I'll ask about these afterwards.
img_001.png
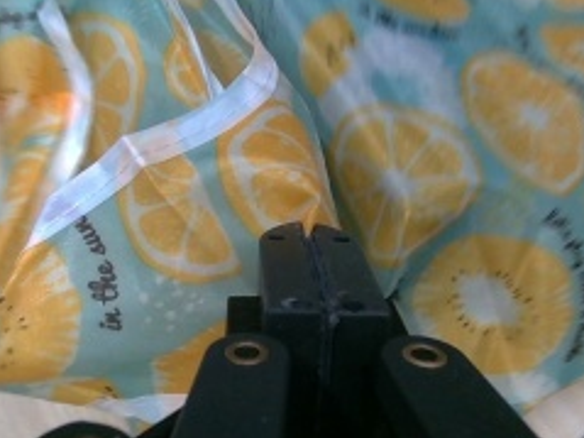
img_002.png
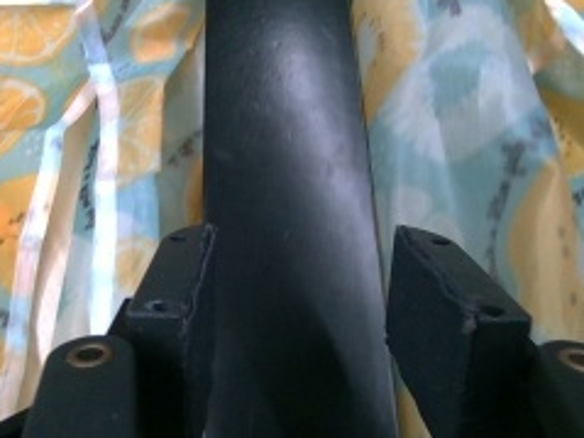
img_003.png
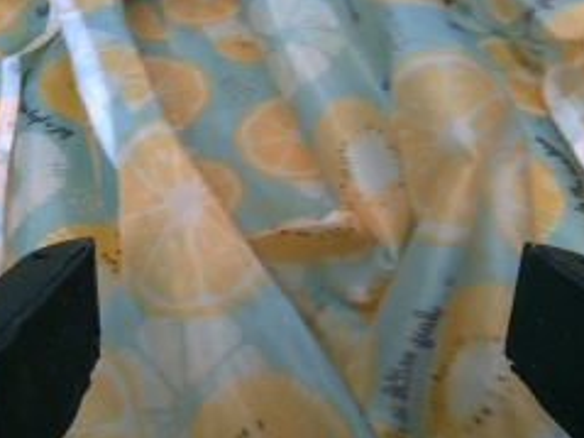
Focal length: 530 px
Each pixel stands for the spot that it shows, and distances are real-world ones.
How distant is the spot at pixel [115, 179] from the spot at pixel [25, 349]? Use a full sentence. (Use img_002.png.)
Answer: The spot at pixel [115, 179] lies at a distance from the spot at pixel [25, 349] of about 7.5 cm.
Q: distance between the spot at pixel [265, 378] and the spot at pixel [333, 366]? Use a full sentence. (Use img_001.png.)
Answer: Measured point to point, the spot at pixel [265, 378] and the spot at pixel [333, 366] are 1.5 cm apart.
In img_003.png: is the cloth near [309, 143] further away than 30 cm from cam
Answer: no
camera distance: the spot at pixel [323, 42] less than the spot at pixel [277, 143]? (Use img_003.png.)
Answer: yes
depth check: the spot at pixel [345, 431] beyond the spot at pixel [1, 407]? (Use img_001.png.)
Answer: no
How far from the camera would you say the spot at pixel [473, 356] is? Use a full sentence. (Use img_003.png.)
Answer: By my estimate, the spot at pixel [473, 356] is 13.6 cm from the camera.
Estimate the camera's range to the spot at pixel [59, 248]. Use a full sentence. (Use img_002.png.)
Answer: Seen from the camera, the spot at pixel [59, 248] lies at a depth of 19.0 cm.
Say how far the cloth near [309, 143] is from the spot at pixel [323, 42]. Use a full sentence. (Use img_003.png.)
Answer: The Euclidean distance from the cloth near [309, 143] to the spot at pixel [323, 42] measures 3.3 cm.
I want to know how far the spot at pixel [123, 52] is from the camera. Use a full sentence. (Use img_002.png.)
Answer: Measured from the camera, the spot at pixel [123, 52] is 18.3 cm away.
